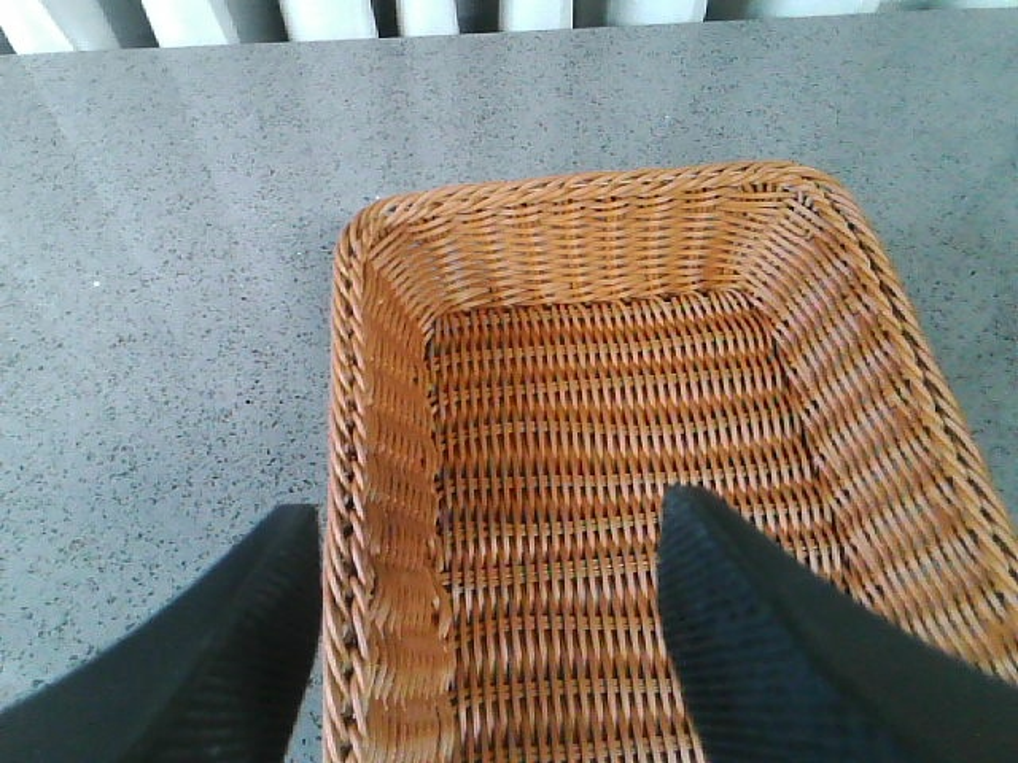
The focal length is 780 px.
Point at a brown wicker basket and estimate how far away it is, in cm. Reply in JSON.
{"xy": [589, 194], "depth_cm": 37.5}
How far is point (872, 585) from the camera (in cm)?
32.2
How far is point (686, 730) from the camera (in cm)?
29.8
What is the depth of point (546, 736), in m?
0.298
